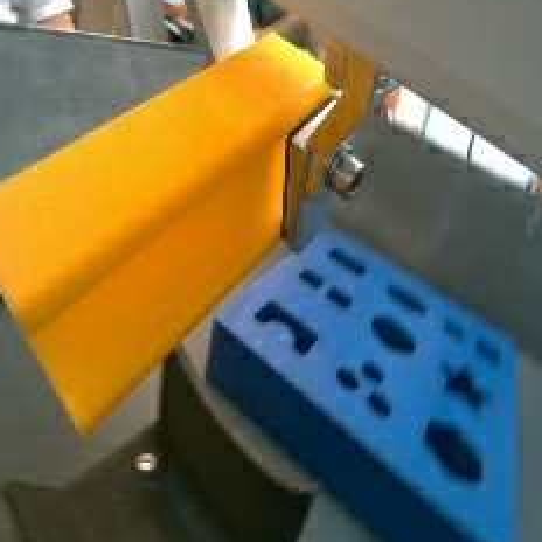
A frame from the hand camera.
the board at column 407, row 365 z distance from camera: 31.7 centimeters
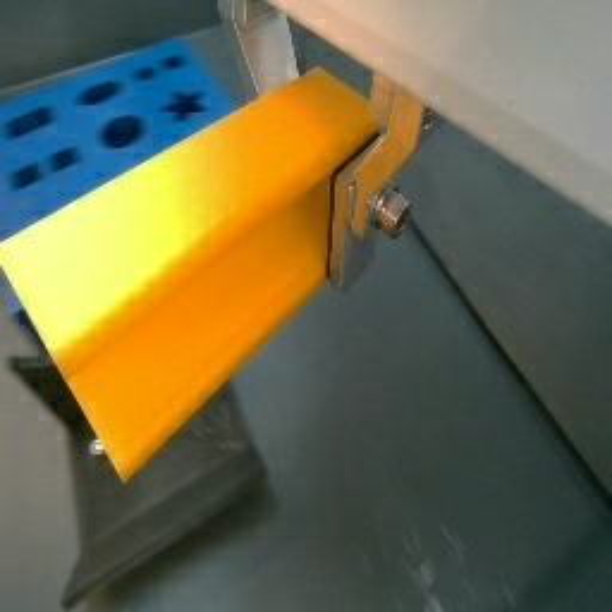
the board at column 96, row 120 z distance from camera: 37.1 centimeters
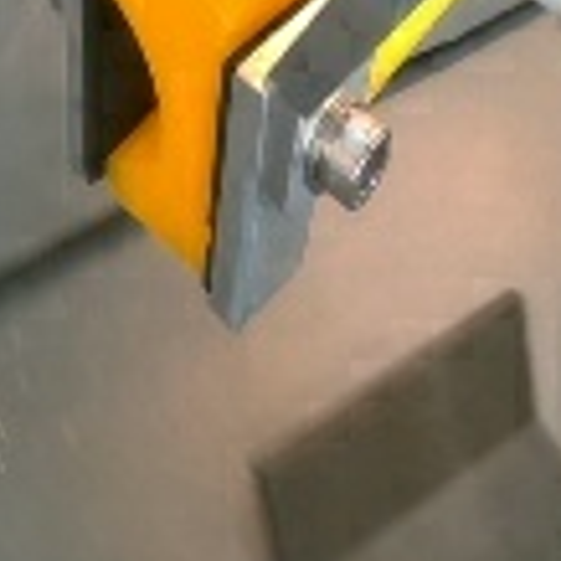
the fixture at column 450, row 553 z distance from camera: 29.8 centimeters
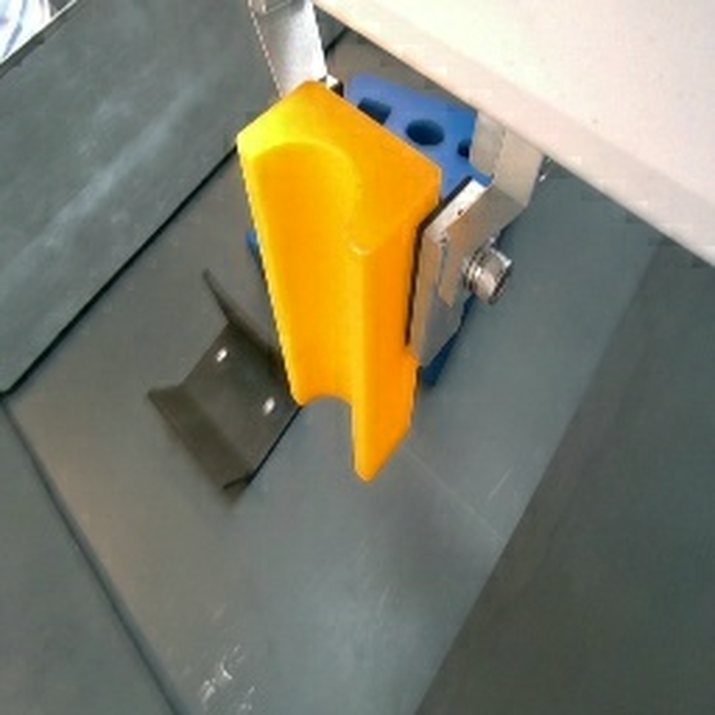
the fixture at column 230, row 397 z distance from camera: 44.7 centimeters
